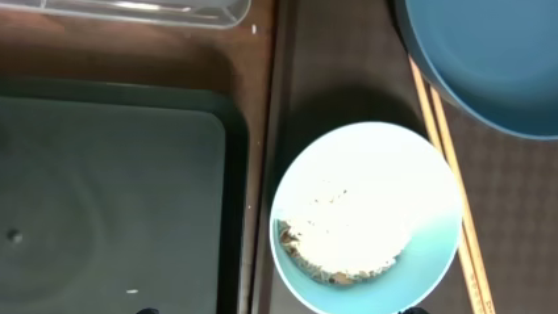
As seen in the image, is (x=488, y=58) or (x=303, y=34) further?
(x=488, y=58)

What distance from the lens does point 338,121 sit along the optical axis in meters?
0.291

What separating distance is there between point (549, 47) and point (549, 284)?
18.3cm

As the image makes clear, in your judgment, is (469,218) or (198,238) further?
(469,218)

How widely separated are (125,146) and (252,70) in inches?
3.65

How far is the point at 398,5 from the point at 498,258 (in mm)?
202

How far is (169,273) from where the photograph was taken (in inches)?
10.76

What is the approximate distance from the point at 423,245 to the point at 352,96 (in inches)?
4.34

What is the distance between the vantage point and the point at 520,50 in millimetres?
313

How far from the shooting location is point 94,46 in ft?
0.849

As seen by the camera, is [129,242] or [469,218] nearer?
[129,242]

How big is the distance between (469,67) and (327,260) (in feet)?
0.555

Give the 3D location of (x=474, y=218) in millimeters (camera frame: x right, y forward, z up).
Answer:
(146, 316, -46)

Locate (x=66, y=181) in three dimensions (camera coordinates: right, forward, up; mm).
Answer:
(-129, 259, -15)

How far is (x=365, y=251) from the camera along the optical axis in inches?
11.22

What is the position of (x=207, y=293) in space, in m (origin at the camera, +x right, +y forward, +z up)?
(-0.048, 0.279, -0.091)

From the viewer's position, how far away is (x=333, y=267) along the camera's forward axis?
11.05 inches

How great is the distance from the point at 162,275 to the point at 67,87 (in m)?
0.129

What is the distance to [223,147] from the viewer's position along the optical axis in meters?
0.276

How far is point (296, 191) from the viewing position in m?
0.272

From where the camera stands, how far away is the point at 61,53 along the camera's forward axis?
0.838 feet
